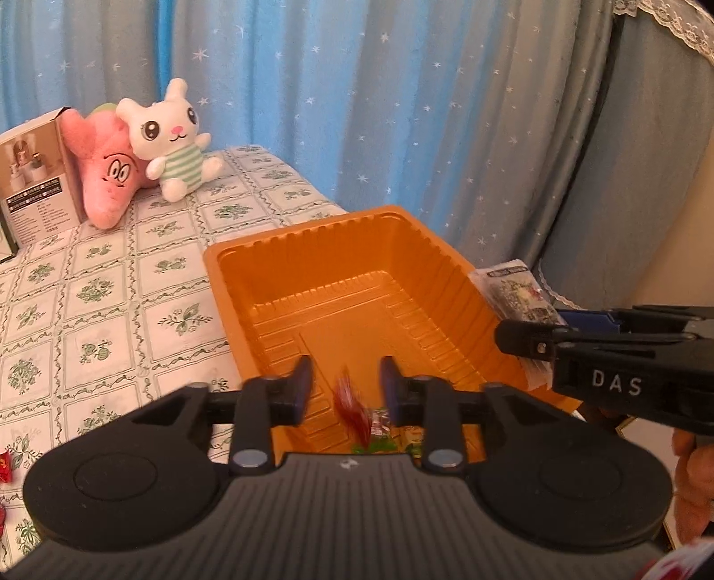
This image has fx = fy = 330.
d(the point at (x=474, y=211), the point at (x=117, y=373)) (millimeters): 1050
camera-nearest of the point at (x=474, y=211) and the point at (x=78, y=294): point at (x=78, y=294)
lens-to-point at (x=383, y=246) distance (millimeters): 359
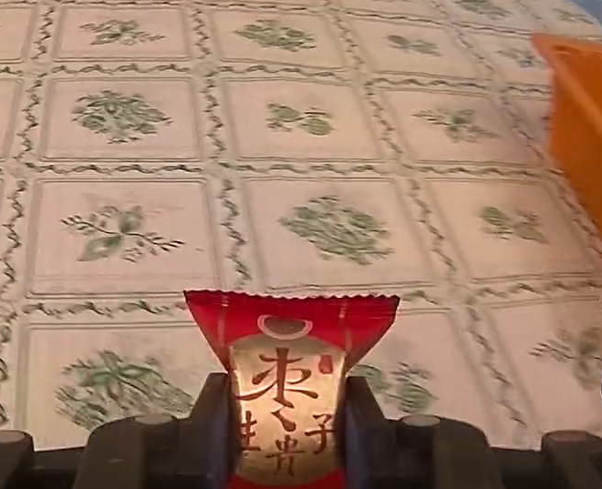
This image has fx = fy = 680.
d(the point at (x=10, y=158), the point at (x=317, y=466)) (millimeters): 250
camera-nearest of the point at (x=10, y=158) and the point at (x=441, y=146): point at (x=10, y=158)
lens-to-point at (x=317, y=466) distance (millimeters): 135
